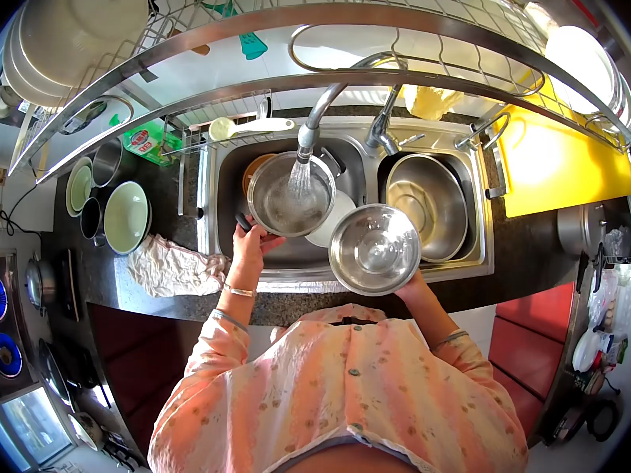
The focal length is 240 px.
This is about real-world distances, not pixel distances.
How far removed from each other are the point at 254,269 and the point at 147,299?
47.4 cm

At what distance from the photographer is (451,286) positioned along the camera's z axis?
569 mm

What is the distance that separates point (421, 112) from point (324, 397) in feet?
1.96

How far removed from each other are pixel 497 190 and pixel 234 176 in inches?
31.16

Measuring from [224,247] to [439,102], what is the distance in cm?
65.6

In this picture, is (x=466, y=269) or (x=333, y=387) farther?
(x=466, y=269)

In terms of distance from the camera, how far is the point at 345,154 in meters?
0.72

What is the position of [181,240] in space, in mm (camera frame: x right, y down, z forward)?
(-374, 12, 601)

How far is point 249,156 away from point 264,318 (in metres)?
0.48

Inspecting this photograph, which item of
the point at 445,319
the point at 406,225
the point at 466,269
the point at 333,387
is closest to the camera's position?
the point at 333,387

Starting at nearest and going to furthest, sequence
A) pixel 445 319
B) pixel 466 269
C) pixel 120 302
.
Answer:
pixel 445 319 < pixel 466 269 < pixel 120 302

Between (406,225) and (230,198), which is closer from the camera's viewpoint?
(406,225)

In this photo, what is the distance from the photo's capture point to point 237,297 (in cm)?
40.0

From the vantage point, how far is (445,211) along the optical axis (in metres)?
0.67

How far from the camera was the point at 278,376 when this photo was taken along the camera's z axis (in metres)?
0.25

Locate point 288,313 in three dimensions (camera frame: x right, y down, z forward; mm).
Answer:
(-68, 195, 584)

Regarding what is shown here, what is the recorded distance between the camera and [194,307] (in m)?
0.60

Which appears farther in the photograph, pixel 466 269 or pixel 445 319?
pixel 466 269

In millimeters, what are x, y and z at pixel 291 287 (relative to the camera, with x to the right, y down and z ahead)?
(-58, 125, 588)

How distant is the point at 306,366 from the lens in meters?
0.25

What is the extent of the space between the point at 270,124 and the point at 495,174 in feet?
2.12

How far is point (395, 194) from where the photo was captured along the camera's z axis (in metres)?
0.70

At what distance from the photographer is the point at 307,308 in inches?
22.78
